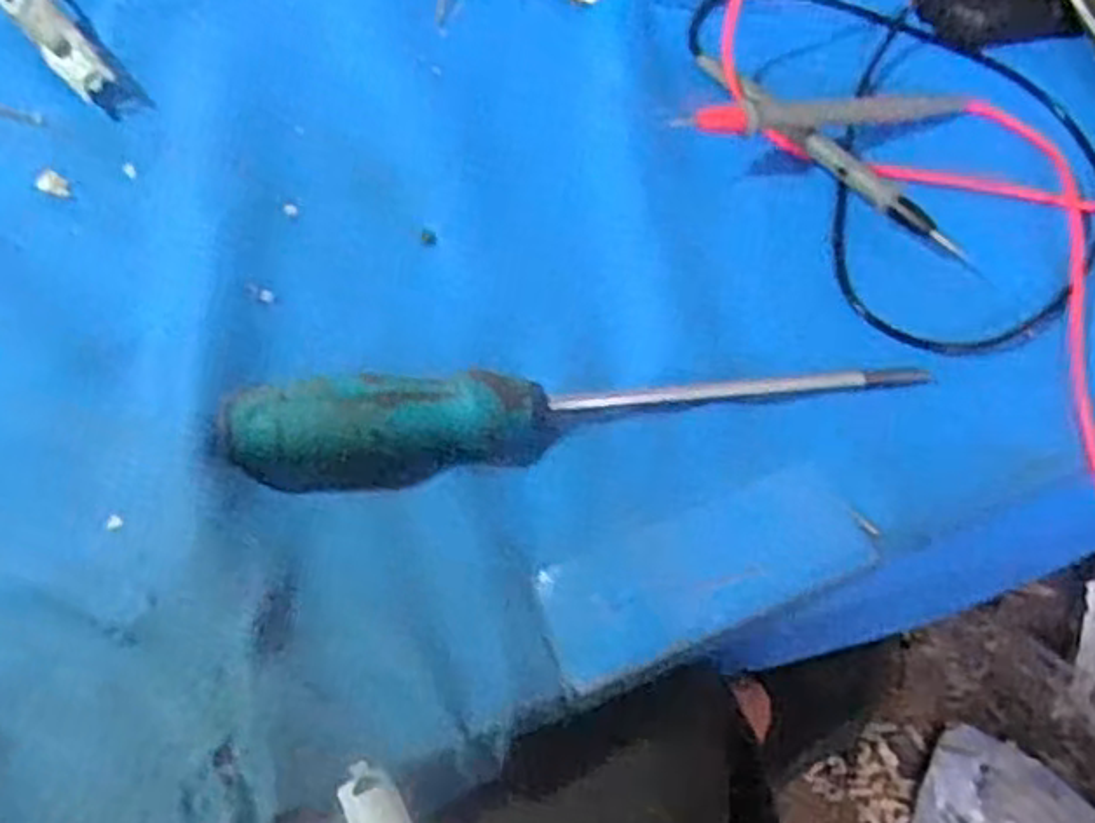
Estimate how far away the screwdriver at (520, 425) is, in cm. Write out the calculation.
Edge pixels: (222, 403), (928, 381)
Physical size across the view ≈ 24.3 cm
Size in the image = √((928 - 222)² + (403 - 381)²) = 706 px
Focal length ≈ 1070 px
Distance = focal length × physical size / size in the image = 1070 × 24.3 / 706 = 36.8 cm
